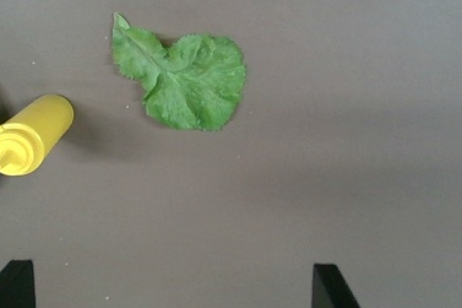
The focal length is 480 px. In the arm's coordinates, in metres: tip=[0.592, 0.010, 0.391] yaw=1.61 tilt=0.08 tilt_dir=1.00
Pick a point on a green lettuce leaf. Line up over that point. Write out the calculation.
Green lettuce leaf: at (181, 80)
Where the gripper would land: (174, 100)
Gap right in the picture: about 0.009 m
Gap up in the picture: about 0.023 m
Picture right, in the arm's axes = (cos(yaw), sin(yaw)) = (cos(1.61), sin(1.61)) = (-0.039, 0.999)
Picture up, in the arm's axes = (-sin(yaw), cos(yaw)) = (-0.999, -0.039)
Move = gap right * picture right + gap up * picture up = 0.009 * (-0.039, 0.999) + 0.023 * (-0.999, -0.039) = (-0.023, 0.008) m
Goal = tip + move = (0.592, 0.010) + (-0.023, 0.008) = (0.569, 0.018) m
Length of the move = sqrt((-0.023)^2 + 0.008^2) = 0.024 m
Already lined up (within 0.02 m)? 0.024 >= 0.02, so no
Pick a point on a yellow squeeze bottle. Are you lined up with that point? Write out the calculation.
Yellow squeeze bottle: at (33, 133)
Where the gripper would land: (174, 100)
Gap right in the picture: about -0.121 m
Gap up in the picture: about -0.004 m
Picture right, in the arm's axes = (cos(yaw), sin(yaw)) = (cos(1.61), sin(1.61)) = (-0.039, 0.999)
Picture up, in the arm's axes = (-sin(yaw), cos(yaw)) = (-0.999, -0.039)
Move = gap right * picture right + gap up * picture up = -0.121 * (-0.039, 0.999) + (-0.004) * (-0.999, -0.039) = (0.009, -0.121) m
Goal = tip + move = (0.592, 0.010) + (0.009, -0.121) = (0.601, -0.111) m
Length of the move = sqrt(0.009^2 + (-0.121)^2) = 0.121 m
Lined up (within 0.02 m)? 0.121 >= 0.02, so no
